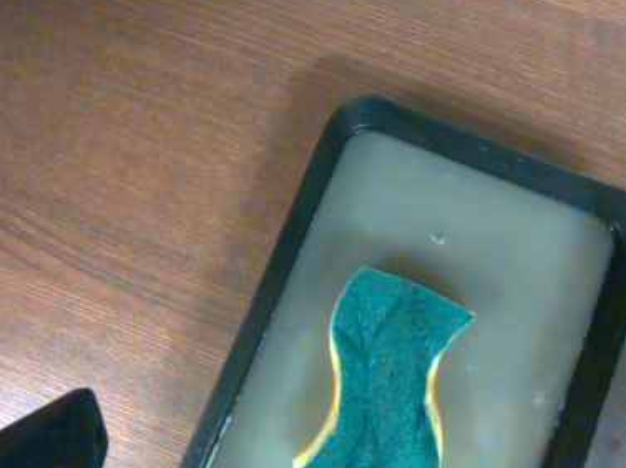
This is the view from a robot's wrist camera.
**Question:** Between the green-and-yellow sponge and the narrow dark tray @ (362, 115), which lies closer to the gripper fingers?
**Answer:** The green-and-yellow sponge is nearest.

